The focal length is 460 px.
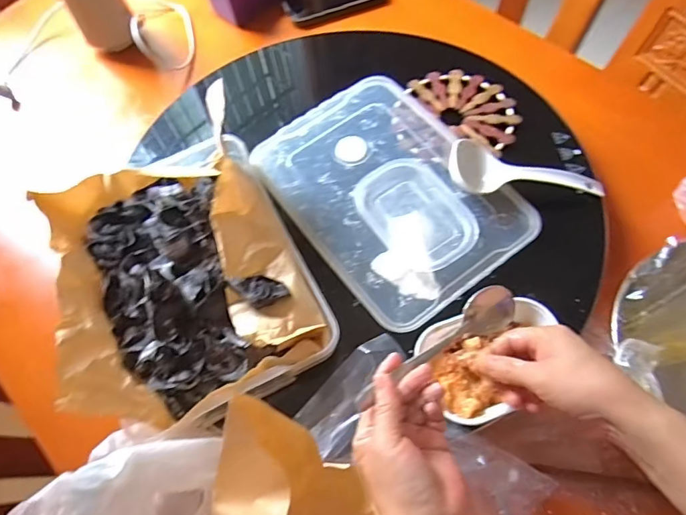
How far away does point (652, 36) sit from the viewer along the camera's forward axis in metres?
0.697

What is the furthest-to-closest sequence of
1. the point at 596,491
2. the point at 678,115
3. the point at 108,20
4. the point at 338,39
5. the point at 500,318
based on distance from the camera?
the point at 338,39, the point at 108,20, the point at 678,115, the point at 596,491, the point at 500,318

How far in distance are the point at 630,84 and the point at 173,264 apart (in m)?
0.738

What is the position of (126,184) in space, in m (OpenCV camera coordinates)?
(-0.263, -0.089, 0.566)

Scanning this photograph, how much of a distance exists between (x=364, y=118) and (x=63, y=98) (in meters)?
0.565

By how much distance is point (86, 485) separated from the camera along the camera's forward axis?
0.370m

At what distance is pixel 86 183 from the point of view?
1.842 feet

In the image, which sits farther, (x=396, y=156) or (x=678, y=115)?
(x=678, y=115)

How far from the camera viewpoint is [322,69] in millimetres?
2454

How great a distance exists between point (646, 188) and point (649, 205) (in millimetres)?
27

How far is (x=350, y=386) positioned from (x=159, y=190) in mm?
326

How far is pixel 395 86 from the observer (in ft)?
2.192

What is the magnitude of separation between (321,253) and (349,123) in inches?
7.72

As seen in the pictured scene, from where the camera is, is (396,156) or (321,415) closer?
(321,415)

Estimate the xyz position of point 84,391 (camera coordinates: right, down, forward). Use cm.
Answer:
(-23.6, 12.2, 42.1)

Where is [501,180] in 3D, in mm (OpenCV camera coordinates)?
(193, -93, 559)

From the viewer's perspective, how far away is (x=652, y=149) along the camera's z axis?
638 millimetres

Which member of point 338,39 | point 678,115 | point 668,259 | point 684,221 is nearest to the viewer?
point 668,259

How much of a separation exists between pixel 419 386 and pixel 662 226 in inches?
17.21

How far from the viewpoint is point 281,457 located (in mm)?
393

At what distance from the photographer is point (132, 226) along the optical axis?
552mm

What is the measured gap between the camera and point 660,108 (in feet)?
2.230

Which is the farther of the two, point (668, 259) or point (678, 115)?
point (678, 115)
